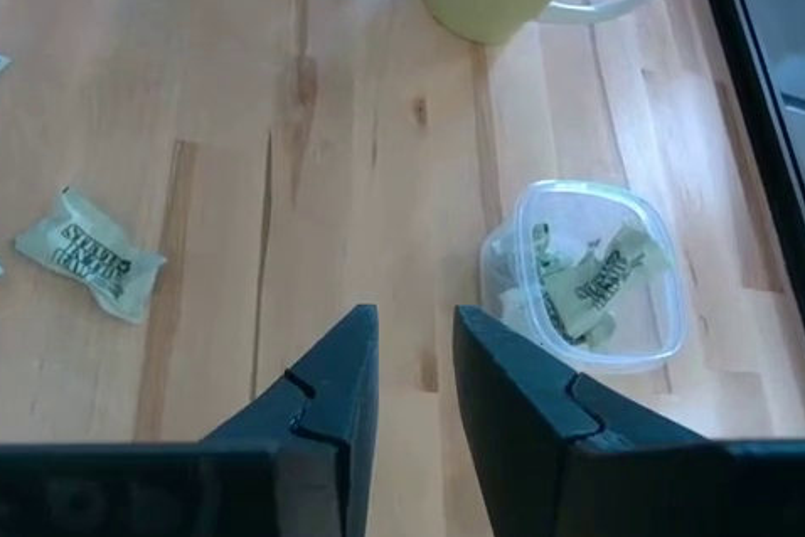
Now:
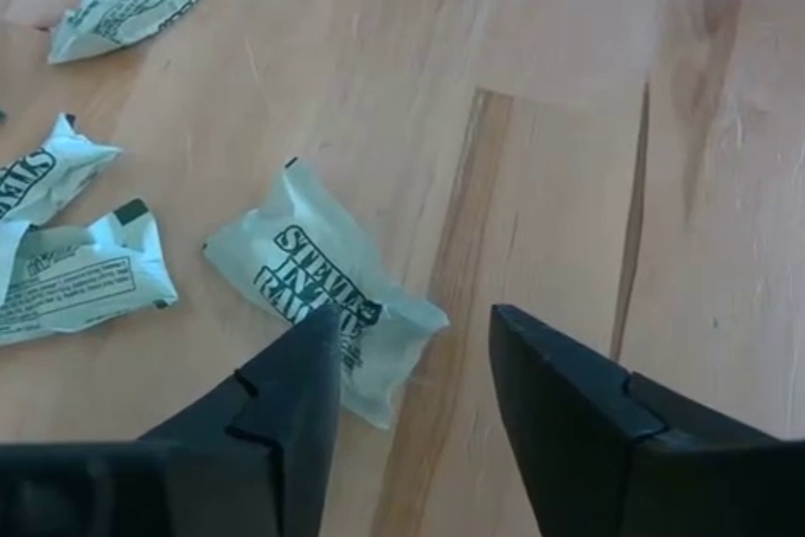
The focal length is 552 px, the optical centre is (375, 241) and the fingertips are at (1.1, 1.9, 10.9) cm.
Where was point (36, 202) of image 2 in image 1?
out of view
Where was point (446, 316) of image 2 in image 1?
[166, 260]
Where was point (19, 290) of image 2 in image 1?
out of view
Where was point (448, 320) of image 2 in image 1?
[170, 264]
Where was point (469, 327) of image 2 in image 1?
[181, 266]
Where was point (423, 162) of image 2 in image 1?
[148, 183]
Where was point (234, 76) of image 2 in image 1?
[16, 140]
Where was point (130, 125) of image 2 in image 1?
out of view
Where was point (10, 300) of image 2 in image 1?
out of view
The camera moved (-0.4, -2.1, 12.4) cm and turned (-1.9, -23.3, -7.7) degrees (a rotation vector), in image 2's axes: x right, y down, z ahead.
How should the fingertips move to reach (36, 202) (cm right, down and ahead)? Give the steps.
Match in image 1: out of view, so can't triangulate
Estimated depth ≈ 12.4 cm
Right of the camera = (x - centre x) * depth / focal length = (36 - 375) * 12.4 / 552 = -7.6 cm
Down from the camera = (y - centre y) * depth / focal length = (202 - 241) * 12.4 / 552 = -0.9 cm
Offset = (right, down, depth) - fingertips = (-7.6, -0.9, 12.4) - (1.1, 1.9, 10.9) = (-8.7, -2.8, 1.5) cm
Would closing now pinch that exact spot? no
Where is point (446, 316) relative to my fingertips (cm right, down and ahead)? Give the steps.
Match in image 1: (166, 260)
Lens distortion: small
Corrected for the turn = (166, 260) rotated by (1.9, 23.3, 7.7) degrees = (400, 229)
Shift in y = 229 - 316 = -87 px
Pixels from centre = 229 - 241 = -12 px
Depth = (focal length * move down - pixels from centre * move ahead) / shift = (552 * (-2.1) - (-12) * 12.4) / (-87) = (-1159.2 - (-148.8)) / (-87) = -1010.4 / (-87) = 11.6 cm
Right of the camera = (x - centre x) * depth / focal length = (446 - 375) * 11.6 / 552 = 1.5 cm
Down from the camera = (y - centre y) * depth / focal length = (316 - 241) * 11.6 / 552 = 1.6 cm
Offset = (right, down, depth) - fingertips = (1.5, 1.6, 11.6) - (1.1, 1.9, 10.9) = (0.4, -0.3, 0.7) cm
Would closing now pinch that exact spot? maybe
